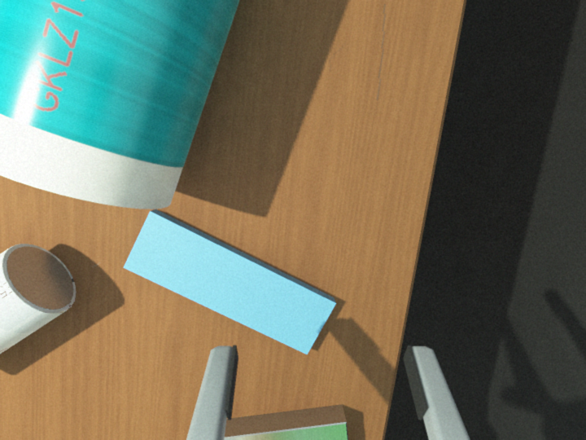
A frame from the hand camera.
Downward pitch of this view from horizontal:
80°
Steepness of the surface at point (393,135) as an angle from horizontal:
0°
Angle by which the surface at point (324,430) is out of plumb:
89°
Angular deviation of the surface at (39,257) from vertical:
0°
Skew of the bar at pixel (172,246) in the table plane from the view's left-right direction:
28°
